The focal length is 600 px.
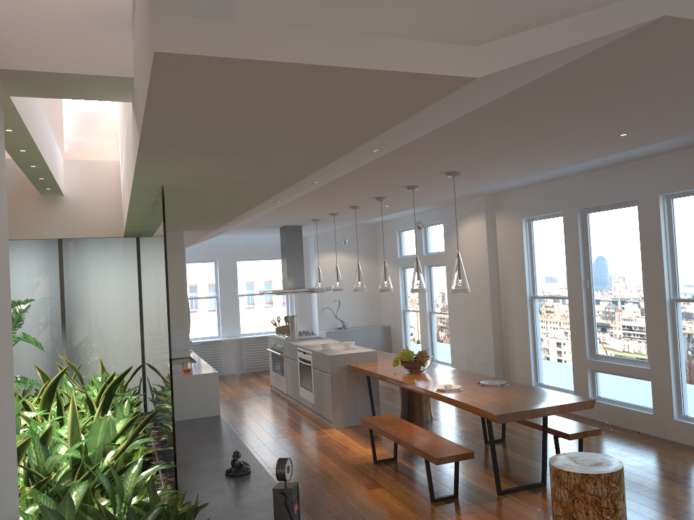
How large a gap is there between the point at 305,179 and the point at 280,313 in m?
8.54

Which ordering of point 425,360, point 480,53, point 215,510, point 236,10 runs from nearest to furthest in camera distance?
point 236,10 → point 480,53 → point 215,510 → point 425,360

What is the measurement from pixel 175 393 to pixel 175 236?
157cm

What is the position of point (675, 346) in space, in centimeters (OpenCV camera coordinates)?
(310, 82, 568)

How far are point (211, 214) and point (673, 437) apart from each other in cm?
471

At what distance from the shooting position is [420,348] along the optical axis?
10504 mm

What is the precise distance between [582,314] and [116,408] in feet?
16.1

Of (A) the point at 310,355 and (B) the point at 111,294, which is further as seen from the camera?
(A) the point at 310,355

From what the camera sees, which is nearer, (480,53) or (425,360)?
(480,53)

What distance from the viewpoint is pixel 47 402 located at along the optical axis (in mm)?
4943

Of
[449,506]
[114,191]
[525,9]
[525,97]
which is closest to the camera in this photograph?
[525,9]

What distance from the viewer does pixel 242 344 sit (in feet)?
36.9

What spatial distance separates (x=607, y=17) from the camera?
6.18ft

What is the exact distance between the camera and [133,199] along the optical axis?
12.1ft

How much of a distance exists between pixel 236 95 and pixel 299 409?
6618mm

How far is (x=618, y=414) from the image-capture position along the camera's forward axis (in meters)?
6.29

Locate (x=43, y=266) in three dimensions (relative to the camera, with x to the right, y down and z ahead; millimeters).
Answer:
(-3145, 67, 6219)

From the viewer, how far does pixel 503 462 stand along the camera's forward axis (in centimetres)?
533

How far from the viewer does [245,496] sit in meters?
3.78

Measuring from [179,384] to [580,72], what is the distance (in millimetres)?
4838

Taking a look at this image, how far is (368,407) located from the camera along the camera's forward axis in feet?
22.9

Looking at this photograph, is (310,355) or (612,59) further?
(310,355)

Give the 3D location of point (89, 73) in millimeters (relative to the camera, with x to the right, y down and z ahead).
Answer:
(-1017, -738, 2376)
